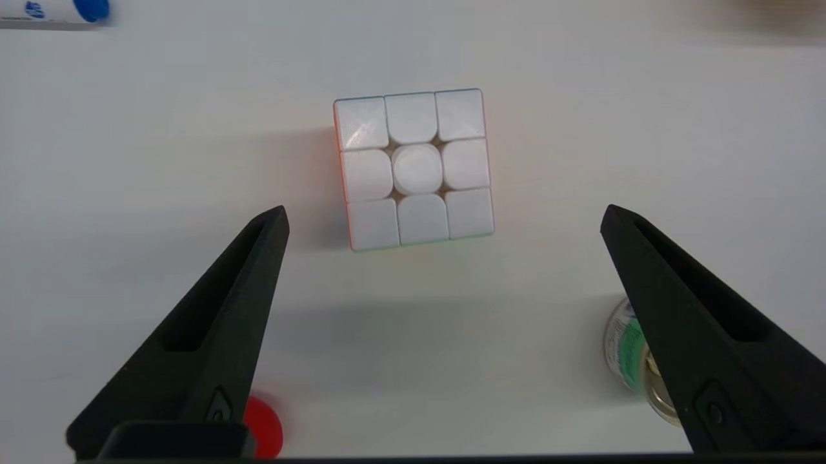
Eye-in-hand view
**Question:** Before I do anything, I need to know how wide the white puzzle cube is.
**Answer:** 5.5 cm

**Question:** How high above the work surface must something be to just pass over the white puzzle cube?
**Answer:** 5.7 cm

